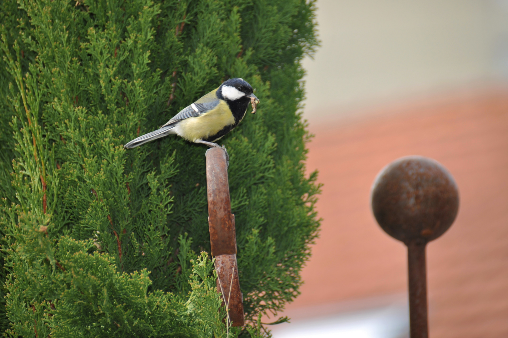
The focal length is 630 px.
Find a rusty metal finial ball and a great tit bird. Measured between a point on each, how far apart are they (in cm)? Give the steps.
Rusty metal finial ball: at (414, 199), depth: about 56.6 cm
Great tit bird: at (207, 116), depth: about 65.5 cm
Gap across the image: about 20.9 cm
Depth gap = 65.5 - 56.6 = 8.9 cm
Total distance = sqrt(gap across the image^2 + depth gap^2) = sqrt(20.9^2 + 8.9^2) = 22.7 cm
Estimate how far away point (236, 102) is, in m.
0.637
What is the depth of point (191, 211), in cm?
69.5
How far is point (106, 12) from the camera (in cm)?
64.6
